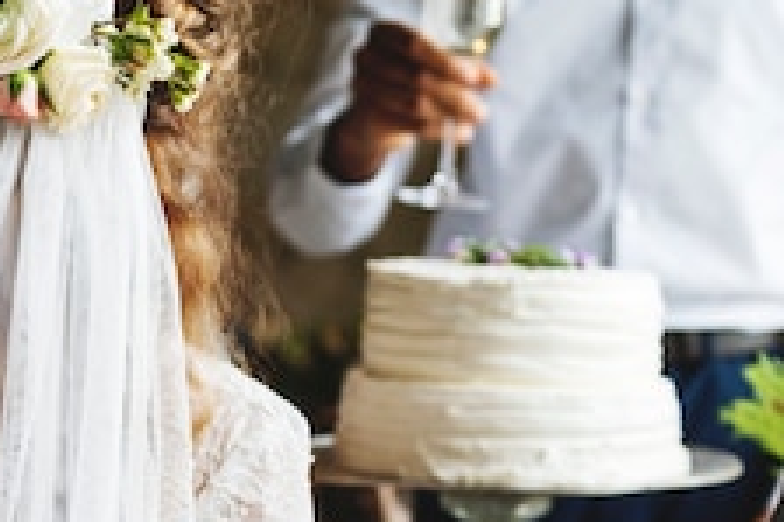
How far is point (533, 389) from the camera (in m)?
2.197
